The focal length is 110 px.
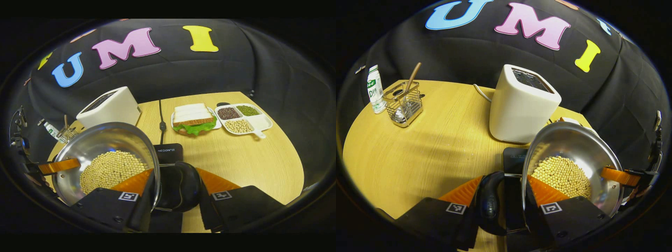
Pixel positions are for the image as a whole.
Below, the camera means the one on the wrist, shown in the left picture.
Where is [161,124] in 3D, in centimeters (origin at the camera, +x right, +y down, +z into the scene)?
(-2.0, -0.3, 29.8)

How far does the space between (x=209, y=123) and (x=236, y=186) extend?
199 millimetres

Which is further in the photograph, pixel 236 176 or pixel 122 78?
pixel 122 78

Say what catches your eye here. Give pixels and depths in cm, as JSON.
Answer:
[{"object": "sandwich", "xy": [194, 118], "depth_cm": 24.5}]

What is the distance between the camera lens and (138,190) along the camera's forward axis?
0.077 m

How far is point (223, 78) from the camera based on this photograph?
1.767ft

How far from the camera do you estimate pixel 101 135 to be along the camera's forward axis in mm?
214

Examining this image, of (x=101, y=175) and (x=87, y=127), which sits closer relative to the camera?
(x=101, y=175)

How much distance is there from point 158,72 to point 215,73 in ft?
1.115

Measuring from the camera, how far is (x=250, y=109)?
0.916 feet

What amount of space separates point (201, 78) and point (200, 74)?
0.085 feet

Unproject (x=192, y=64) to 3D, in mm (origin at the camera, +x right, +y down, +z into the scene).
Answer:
(131, -413, 491)

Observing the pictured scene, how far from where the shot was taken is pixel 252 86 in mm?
538

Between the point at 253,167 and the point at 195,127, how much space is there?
177mm

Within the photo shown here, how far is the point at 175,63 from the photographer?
495 millimetres

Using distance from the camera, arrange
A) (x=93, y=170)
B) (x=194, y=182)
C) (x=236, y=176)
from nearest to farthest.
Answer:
(x=194, y=182) < (x=236, y=176) < (x=93, y=170)

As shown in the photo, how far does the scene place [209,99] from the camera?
1.307ft

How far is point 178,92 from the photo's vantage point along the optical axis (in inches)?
25.02
